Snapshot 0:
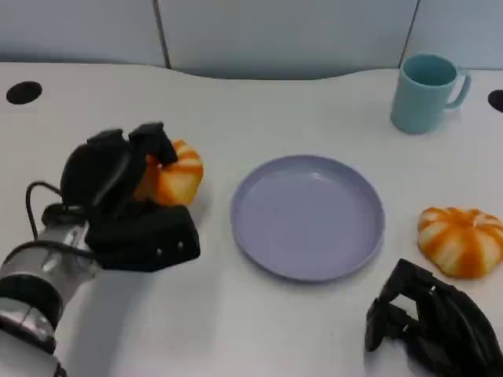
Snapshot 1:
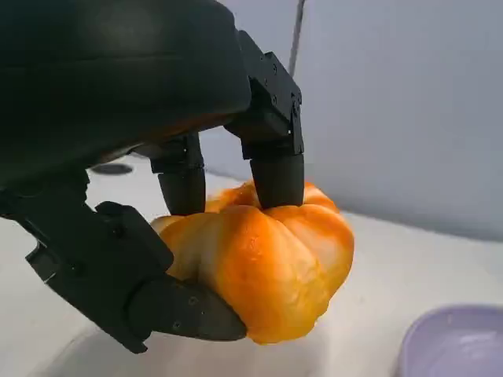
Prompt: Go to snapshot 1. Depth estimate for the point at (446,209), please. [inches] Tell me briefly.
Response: Its depth is about 17.0 inches.

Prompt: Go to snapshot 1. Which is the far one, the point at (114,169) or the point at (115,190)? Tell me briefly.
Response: The point at (114,169), it's more distant.

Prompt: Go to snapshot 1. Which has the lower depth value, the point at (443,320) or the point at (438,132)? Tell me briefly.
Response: The point at (443,320) is closer.

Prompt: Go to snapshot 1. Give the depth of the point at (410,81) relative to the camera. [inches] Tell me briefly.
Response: Looks like 15.4 inches.

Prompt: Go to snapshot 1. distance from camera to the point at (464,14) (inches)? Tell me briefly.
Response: I'd say 13.8 inches.

